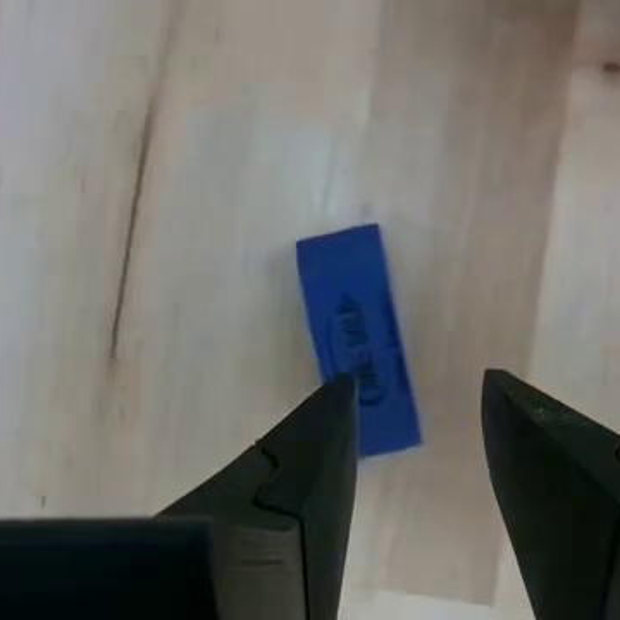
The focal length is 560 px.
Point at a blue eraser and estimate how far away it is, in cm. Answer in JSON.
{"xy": [341, 257], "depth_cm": 11.5}
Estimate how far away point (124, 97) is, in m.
0.127
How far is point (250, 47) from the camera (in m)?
0.125
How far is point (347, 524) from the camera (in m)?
0.090
